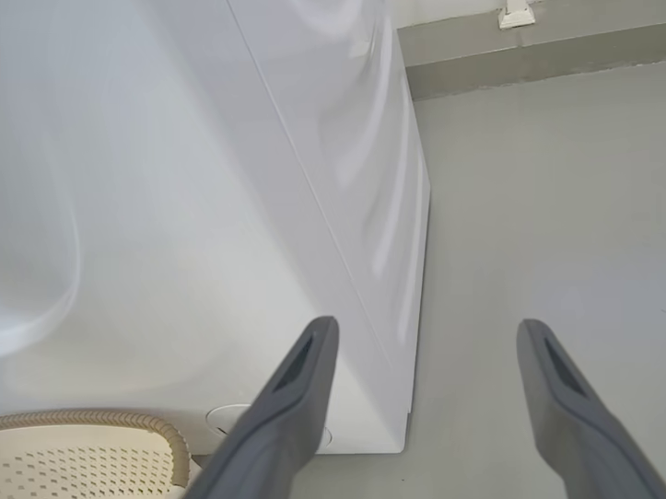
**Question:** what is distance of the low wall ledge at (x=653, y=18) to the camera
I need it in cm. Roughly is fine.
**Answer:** The depth is 68 cm.

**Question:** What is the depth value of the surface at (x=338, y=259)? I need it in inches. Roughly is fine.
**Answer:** Close to 11 in.

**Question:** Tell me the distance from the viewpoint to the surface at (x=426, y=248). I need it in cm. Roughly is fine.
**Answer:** The surface at (x=426, y=248) sits about 56 cm away.

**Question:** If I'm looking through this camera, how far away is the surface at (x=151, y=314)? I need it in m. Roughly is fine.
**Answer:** Maybe 0.28 m.

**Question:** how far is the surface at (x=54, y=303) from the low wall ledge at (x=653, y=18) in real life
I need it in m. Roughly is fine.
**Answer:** Just about 0.91 m.

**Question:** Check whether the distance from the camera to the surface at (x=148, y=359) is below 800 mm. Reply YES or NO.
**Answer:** YES

